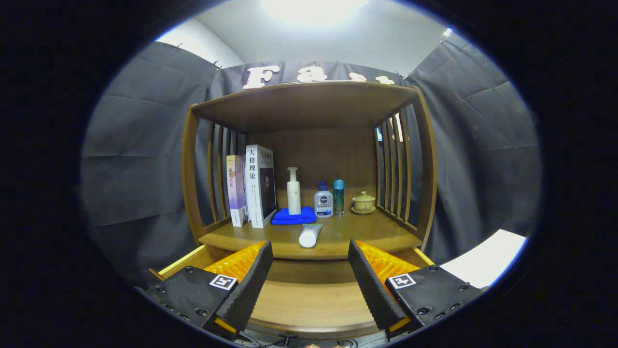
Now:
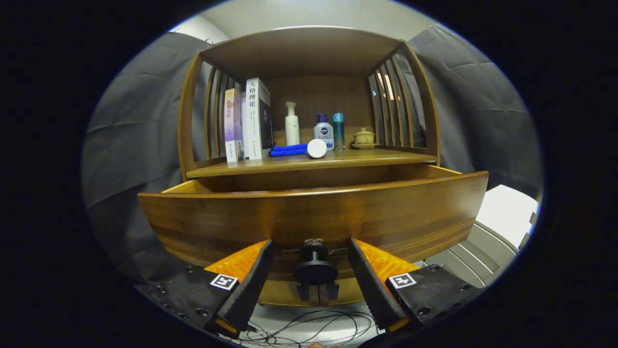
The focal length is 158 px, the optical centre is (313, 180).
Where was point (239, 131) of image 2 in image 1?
[242, 197]
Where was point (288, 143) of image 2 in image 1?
[290, 210]
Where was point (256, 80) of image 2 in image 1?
[255, 147]
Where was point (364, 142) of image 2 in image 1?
[363, 209]
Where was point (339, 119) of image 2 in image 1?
[339, 186]
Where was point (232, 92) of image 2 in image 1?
[233, 158]
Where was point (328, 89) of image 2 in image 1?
[332, 145]
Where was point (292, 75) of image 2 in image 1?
[296, 129]
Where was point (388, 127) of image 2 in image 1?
[388, 190]
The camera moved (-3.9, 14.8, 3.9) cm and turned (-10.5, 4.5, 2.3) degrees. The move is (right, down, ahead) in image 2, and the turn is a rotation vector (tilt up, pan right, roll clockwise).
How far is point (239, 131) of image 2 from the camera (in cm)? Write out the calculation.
In image 1: (242, 197)
Lens distortion: too large to triangulate
Estimated depth ≈ 38.2 cm
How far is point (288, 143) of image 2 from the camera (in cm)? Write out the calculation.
In image 1: (290, 210)
Lens distortion: too large to triangulate
Estimated depth ≈ 48.5 cm
